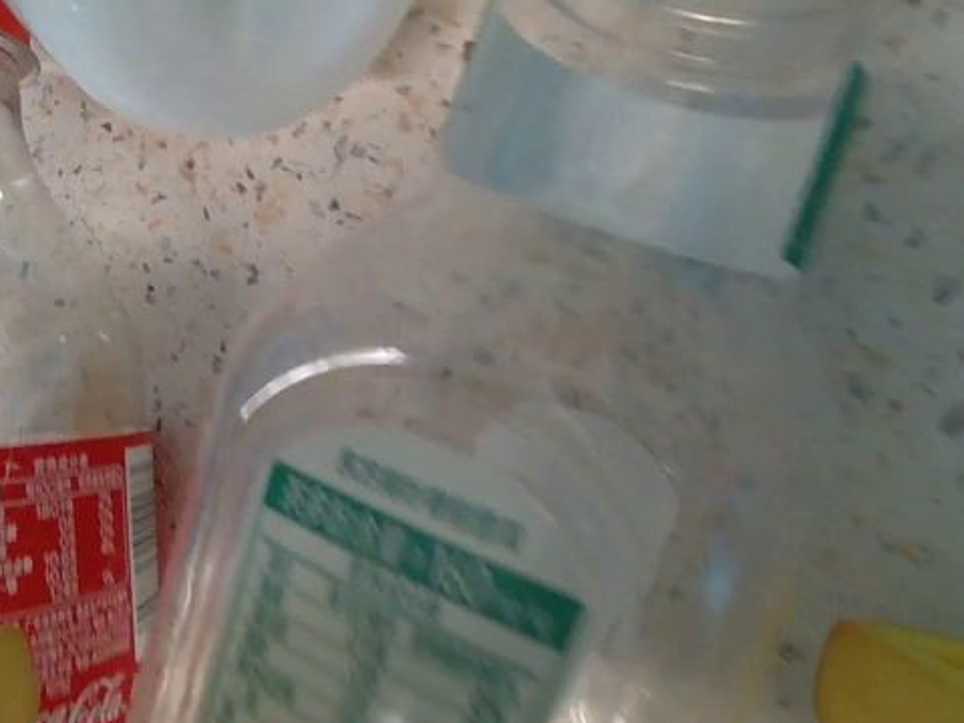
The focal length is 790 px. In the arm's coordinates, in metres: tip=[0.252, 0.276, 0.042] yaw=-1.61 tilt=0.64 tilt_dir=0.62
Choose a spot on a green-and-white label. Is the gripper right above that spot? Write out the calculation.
Green-and-white label: at (397, 649)
Going straight down, the gripper lands at: (423, 667)
Error right in the image ≈ 0.011 m, ignoring height (the point only appears left of the landing spot because of the viewpoint)
Error up in the image ≈ 0.011 m
Image right, in the arm's axes = (cos(yaw), sin(yaw)) = (cos(-1.61), sin(-1.61)) = (-0.039, -0.999)
Image up, in the arm's axes = (-sin(yaw), cos(yaw)) = (0.999, -0.039)
Move = error right × image right + error up × image up = 0.011 × (-0.039, -0.999) + 0.011 × (0.999, -0.039) = (0.011, -0.011) m
Goal = tip + move = (0.252, 0.276) + (0.011, -0.011) = (0.263, 0.265) m
Distance to move = √(0.011² + (-0.011)²) = 0.016 m
Lined up (within 0.02 m)? 0.016 < 0.02, so yes
